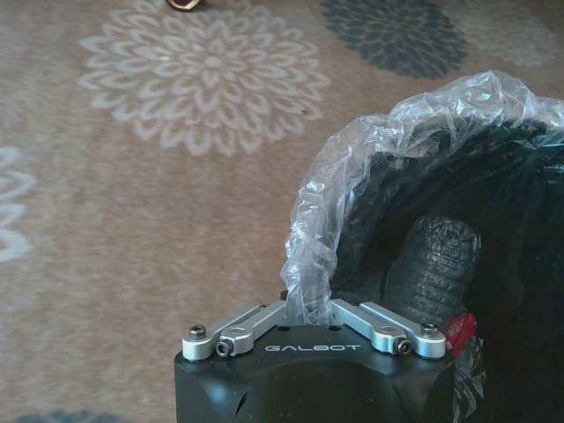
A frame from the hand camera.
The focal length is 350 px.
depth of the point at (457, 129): 18.4 centimetres.
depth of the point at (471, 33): 90.2 centimetres.
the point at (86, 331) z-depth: 40.8 centimetres.
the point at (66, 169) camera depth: 50.0 centimetres.
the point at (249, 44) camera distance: 70.8 centimetres.
